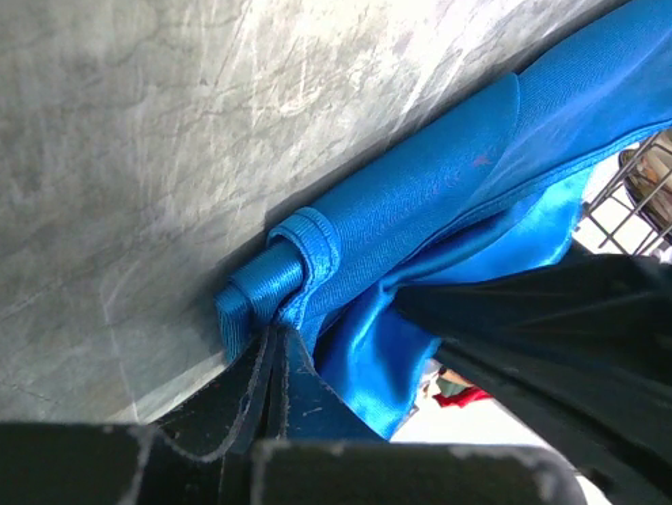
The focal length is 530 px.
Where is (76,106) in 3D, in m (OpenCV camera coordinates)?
(-0.030, -0.017, 0.059)

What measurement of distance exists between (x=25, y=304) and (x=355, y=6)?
6.8cm

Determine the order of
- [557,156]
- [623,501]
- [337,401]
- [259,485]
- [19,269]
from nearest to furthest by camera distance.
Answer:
1. [259,485]
2. [19,269]
3. [337,401]
4. [623,501]
5. [557,156]

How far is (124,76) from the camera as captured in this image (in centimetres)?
6.2

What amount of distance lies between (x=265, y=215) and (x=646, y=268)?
0.130 meters

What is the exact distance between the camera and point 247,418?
0.264ft

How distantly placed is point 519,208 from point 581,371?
0.211ft

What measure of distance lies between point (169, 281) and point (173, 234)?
13 millimetres

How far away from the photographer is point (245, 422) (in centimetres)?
7.9

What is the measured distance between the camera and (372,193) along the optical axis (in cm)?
12.5

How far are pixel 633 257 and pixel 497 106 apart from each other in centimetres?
7.6

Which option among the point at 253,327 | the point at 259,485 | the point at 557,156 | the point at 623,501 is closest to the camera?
the point at 259,485

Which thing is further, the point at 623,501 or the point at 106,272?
the point at 623,501

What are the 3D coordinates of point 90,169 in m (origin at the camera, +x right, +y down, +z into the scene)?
(-0.032, -0.011, 0.067)

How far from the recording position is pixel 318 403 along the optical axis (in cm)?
8.9

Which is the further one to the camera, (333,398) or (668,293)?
(668,293)

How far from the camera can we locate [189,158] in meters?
0.080

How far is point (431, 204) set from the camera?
0.138 metres

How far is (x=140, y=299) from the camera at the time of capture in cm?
9.6

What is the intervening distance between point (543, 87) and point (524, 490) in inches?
5.87

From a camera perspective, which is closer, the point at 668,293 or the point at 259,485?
the point at 259,485

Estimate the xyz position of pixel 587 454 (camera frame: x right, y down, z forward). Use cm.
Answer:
(7.0, 5.7, 15.1)

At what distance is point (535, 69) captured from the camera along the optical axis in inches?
6.32
